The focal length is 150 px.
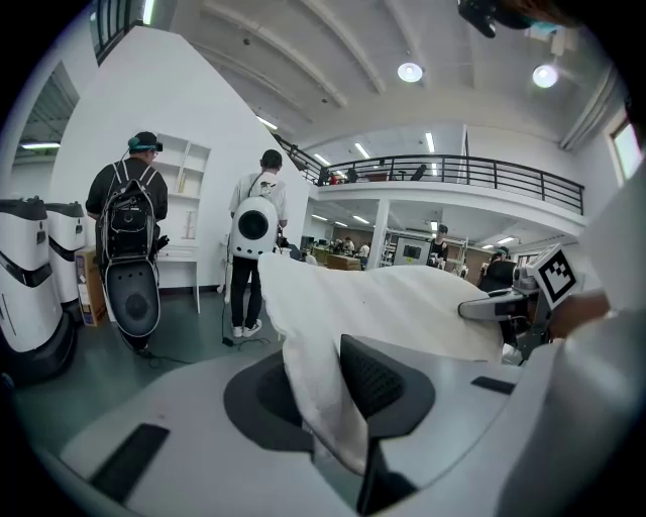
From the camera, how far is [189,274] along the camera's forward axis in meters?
1.630

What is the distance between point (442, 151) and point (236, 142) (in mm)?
6453

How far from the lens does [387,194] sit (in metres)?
3.413

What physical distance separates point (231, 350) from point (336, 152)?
25.700 ft

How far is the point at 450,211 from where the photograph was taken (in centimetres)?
297.3

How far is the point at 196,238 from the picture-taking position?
1582mm

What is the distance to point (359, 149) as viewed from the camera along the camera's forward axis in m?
5.461

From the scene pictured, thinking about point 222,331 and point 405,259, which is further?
point 405,259

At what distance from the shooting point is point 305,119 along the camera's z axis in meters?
4.720

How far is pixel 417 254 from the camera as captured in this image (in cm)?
164.3

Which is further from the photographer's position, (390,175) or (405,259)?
(390,175)

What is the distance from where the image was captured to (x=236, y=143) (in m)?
1.658

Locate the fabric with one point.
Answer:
[329,404]

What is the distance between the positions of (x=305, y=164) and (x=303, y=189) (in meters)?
2.634

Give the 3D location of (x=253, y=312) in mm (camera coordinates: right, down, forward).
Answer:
(-682, 499, 1359)

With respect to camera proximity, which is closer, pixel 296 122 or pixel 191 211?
pixel 191 211

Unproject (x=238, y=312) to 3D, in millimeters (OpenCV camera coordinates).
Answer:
(-798, 480, 1275)

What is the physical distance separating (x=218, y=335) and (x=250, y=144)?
250.5 centimetres
